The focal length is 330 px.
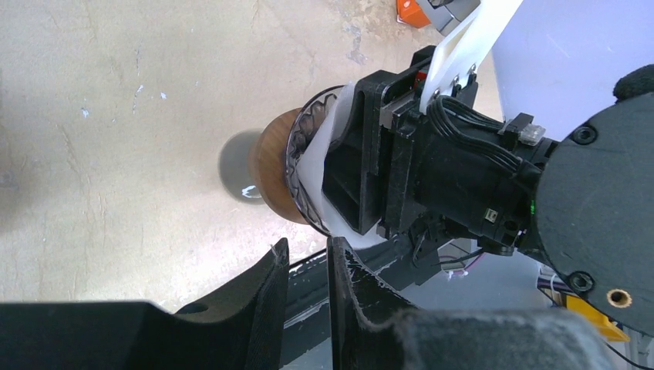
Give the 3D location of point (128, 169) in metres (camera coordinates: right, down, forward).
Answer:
(-0.204, -0.018, 0.329)

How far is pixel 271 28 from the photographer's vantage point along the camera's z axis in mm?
411

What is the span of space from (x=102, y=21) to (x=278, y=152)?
0.762 ft

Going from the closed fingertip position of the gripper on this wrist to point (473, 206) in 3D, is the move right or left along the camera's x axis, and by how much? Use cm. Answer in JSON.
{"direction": "right", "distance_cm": 7.6}

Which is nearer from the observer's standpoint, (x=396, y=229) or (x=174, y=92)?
(x=396, y=229)

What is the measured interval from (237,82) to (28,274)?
0.273 m

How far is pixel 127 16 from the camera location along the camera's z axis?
328mm

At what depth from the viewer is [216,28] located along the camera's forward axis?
1.231 ft

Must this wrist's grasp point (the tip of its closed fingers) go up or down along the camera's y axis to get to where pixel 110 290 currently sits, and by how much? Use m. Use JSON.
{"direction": "down", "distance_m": 0.075}

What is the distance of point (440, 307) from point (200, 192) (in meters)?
0.440

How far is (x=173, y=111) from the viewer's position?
1.154 ft

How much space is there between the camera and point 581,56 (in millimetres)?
598

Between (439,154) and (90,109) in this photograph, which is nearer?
(439,154)

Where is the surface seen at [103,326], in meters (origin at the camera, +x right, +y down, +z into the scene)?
(-0.023, 0.014, 0.033)

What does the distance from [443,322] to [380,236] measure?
0.604 feet

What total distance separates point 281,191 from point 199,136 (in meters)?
0.161

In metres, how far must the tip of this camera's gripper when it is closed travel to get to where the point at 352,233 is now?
0.068

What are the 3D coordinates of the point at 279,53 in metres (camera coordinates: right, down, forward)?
(-0.066, -0.170, 0.418)

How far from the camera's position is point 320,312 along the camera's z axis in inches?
17.32

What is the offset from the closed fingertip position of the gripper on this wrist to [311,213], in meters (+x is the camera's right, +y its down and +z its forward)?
(-0.005, -0.010, 0.057)

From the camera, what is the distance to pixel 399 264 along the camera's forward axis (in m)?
0.518

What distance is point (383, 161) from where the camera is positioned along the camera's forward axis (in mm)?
177

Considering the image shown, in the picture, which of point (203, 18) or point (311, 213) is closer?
point (311, 213)

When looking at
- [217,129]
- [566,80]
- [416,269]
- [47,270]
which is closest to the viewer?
[47,270]

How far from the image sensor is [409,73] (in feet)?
0.529

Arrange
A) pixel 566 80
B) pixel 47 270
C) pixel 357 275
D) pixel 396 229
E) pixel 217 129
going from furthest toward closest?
pixel 566 80 → pixel 217 129 → pixel 47 270 → pixel 396 229 → pixel 357 275

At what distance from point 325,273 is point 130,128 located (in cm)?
28.6
